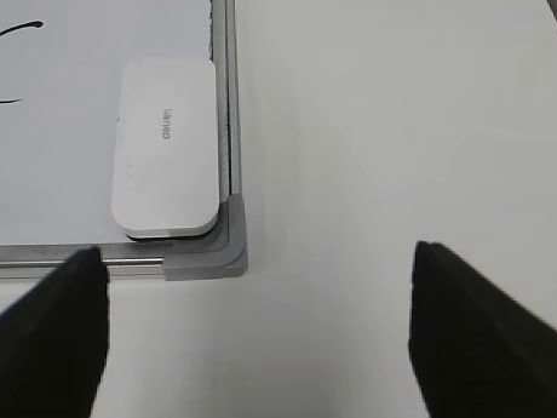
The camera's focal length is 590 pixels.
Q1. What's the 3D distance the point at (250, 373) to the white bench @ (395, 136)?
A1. Just about 192 millimeters.

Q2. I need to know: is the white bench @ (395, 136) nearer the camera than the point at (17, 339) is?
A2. Nope

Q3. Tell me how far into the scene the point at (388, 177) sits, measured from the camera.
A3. Estimated at 398 millimeters.

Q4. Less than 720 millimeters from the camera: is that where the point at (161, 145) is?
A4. Yep

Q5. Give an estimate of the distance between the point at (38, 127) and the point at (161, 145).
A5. About 96 millimeters, straight-line.

